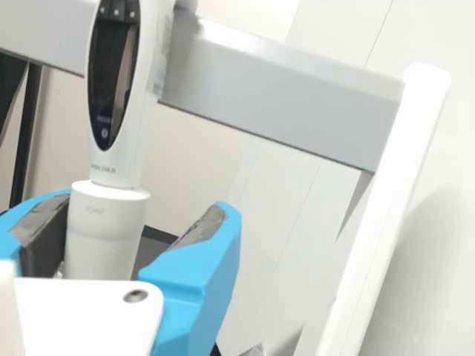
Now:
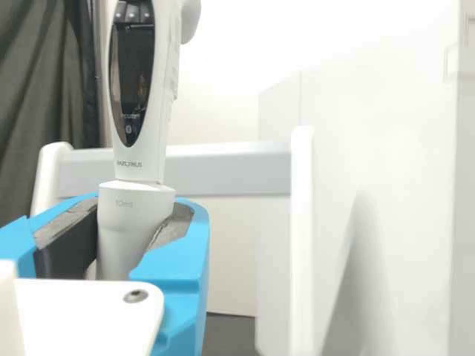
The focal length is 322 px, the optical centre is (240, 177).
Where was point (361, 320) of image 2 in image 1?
[370, 341]
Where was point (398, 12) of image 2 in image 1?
out of view
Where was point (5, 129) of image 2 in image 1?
out of view
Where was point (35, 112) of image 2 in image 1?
out of view
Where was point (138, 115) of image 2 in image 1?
moved
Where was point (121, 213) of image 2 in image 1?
moved
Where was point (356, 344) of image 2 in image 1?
out of view
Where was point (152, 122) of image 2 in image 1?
moved
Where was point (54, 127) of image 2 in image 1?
out of view
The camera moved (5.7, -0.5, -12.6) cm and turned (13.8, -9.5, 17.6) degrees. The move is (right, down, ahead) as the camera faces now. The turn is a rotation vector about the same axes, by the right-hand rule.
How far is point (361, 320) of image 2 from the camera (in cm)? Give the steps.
In image 1: (370, 341)
Lens distortion: small
Corrected for the turn = (370, 341) rotated by (-13.8, 9.5, -17.6) degrees = (538, 406)
Shift in x = 538 - 361 = 177 px
Pixels from centre = 538 - 240 = 298 px
Depth = (focal length × move right - pixels from centre × move ahead) / shift = (322 × 5.7 - 298 × (-12.6)) / 177 = (1835.4 - (-3754.8)) / 177 = 5590.2 / 177 = 31.6 cm
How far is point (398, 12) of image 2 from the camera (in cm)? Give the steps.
In image 1: out of view, so can't triangulate
Depth by eye ≈ 26.5 cm
